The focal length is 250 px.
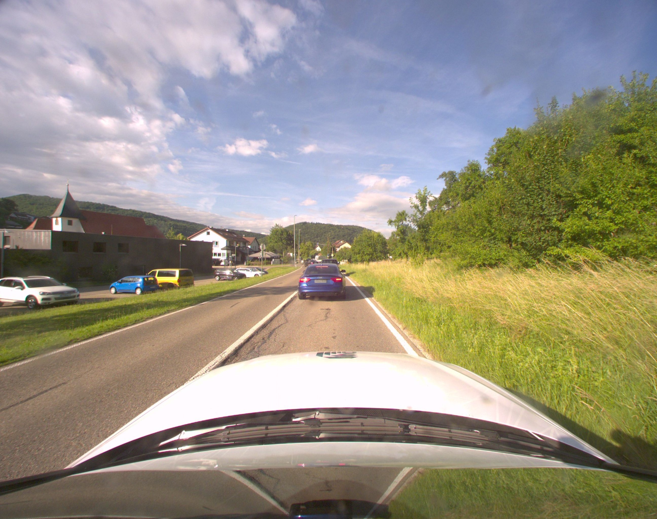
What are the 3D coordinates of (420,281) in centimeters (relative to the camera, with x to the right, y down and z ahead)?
(387, 103, 1088)

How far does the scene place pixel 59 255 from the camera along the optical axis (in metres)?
24.3

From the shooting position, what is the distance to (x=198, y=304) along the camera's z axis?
8.94 m

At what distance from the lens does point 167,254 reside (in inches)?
1428

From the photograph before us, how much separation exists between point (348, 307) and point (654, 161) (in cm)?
804

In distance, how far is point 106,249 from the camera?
2837 cm

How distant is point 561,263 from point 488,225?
4068mm

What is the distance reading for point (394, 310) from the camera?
680 cm

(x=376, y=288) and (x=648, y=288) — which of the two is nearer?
(x=648, y=288)

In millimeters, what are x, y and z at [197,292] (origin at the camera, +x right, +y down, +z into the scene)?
(-7846, 1942, 14172)

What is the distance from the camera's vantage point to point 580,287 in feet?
14.6

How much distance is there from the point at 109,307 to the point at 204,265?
36337mm

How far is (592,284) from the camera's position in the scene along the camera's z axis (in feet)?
13.4

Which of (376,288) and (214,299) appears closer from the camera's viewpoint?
(214,299)

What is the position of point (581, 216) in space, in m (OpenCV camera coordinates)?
(7.35, -1.21, 7.27)

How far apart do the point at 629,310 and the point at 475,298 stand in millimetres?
2610

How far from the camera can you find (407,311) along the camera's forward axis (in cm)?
659

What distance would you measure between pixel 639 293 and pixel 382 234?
171 ft

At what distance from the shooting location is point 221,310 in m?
7.51

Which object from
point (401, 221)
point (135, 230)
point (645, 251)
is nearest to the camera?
point (645, 251)

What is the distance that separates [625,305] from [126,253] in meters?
40.3

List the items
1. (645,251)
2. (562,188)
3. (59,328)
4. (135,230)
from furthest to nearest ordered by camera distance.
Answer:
(135,230), (562,188), (59,328), (645,251)

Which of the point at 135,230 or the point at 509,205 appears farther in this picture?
the point at 135,230
